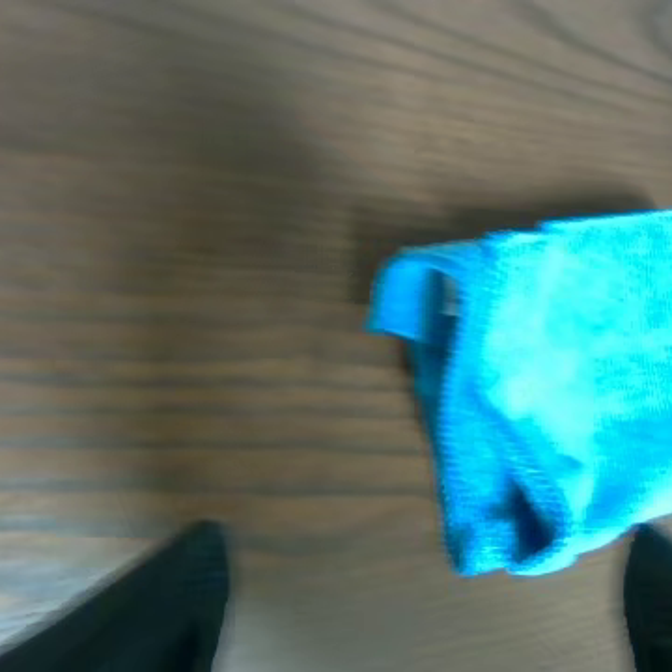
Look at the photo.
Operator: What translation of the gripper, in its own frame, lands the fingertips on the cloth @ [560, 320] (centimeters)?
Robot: You'd move 5.4 centimeters right, 2.3 centimeters down and 13.8 centimeters forward.
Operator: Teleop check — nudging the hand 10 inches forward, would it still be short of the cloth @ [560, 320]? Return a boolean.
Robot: false
